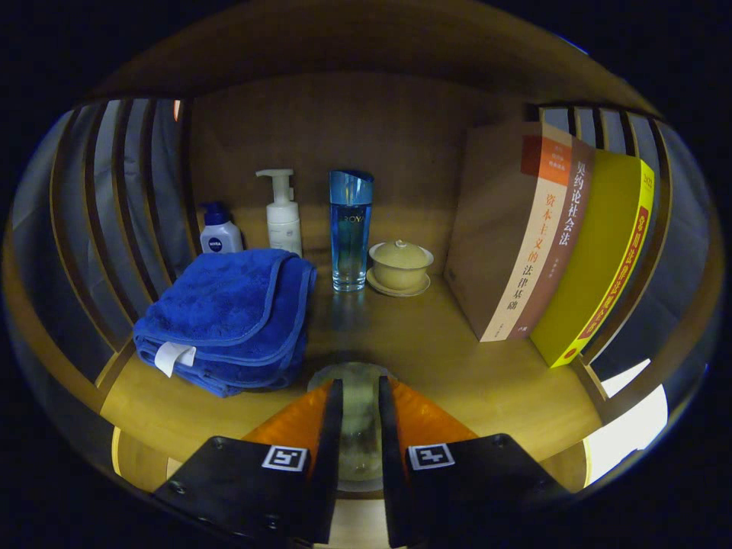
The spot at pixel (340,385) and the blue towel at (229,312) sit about 13 cm from each other.
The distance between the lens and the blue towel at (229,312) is 19 cm.
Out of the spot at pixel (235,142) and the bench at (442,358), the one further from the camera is the spot at pixel (235,142).
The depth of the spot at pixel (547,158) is 15 cm.
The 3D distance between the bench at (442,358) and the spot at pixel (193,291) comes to 27 cm.
